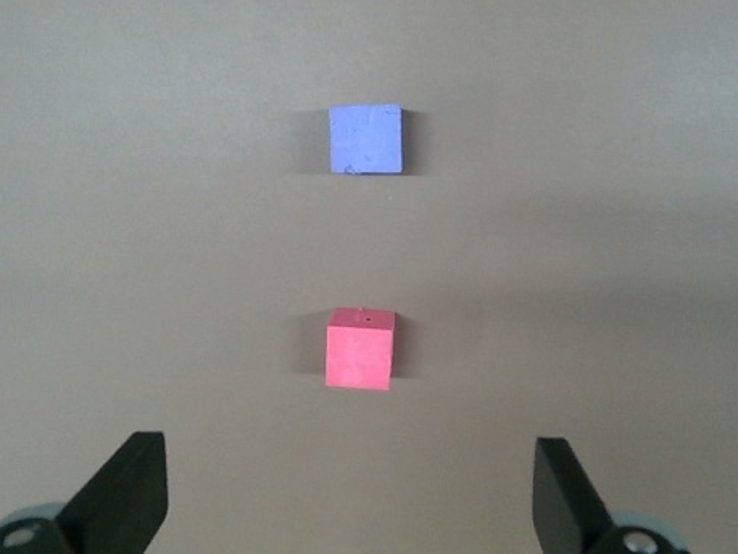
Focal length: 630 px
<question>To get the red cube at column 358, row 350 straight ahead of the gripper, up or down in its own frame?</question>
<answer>down</answer>
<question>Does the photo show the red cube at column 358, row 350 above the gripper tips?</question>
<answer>yes</answer>
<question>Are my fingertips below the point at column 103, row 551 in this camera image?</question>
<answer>no</answer>
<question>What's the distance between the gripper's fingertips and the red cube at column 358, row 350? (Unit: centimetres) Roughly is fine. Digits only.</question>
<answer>42</answer>
